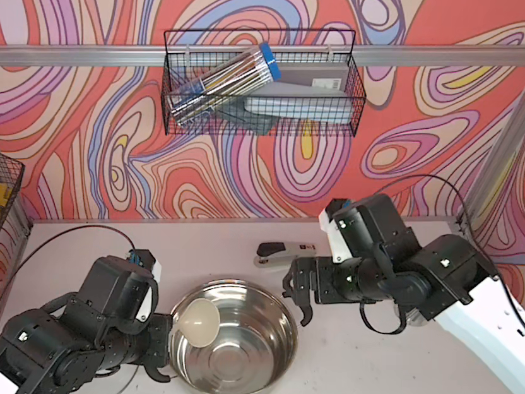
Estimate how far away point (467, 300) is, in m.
0.454
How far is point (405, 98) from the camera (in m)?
1.017
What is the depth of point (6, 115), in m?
1.019
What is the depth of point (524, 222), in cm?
102.7
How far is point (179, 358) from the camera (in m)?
0.926
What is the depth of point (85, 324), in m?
0.472
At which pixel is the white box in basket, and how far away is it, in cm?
(313, 91), 90.0 cm
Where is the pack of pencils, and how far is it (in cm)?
(259, 67), 79.1 cm
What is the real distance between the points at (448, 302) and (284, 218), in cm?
82.3
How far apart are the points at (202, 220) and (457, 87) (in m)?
0.671
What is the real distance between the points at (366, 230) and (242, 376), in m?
0.514
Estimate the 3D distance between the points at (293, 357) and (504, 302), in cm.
44.3
